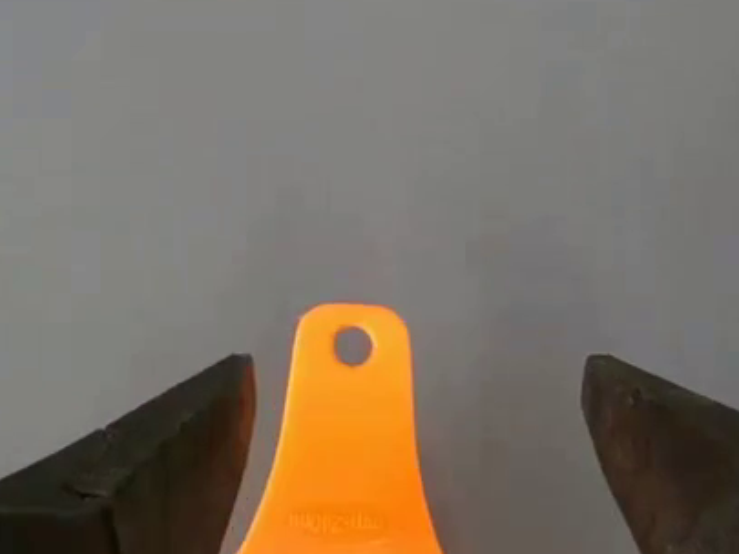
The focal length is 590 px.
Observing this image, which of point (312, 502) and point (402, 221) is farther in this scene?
point (402, 221)

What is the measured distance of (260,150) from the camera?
185mm

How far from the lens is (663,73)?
19.2 centimetres

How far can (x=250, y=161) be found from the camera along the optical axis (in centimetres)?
18.5

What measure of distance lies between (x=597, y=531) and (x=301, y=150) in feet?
0.507

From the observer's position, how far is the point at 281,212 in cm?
18.5

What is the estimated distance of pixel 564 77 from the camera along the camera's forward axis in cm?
19.0

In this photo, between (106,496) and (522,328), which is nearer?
(106,496)

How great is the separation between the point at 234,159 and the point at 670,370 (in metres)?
0.156

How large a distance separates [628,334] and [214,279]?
5.25 inches

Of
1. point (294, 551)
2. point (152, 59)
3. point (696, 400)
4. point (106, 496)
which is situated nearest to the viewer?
point (106, 496)

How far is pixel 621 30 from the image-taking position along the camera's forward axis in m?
0.191

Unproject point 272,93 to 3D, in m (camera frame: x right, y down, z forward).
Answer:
(-0.030, -0.057, 0.185)

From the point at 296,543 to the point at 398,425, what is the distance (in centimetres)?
3.5

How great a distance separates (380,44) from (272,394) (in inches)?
4.54

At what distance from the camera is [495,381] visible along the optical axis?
188 millimetres

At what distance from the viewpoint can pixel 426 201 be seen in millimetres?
187

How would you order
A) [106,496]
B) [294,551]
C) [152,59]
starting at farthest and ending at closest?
[152,59] > [294,551] > [106,496]

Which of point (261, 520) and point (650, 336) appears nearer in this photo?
point (261, 520)

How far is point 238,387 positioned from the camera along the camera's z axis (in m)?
0.093

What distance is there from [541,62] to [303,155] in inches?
3.22

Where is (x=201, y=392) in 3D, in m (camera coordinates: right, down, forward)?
(-0.025, 0.017, 0.087)

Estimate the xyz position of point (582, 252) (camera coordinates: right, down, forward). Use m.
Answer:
(0.069, -0.008, 0.190)
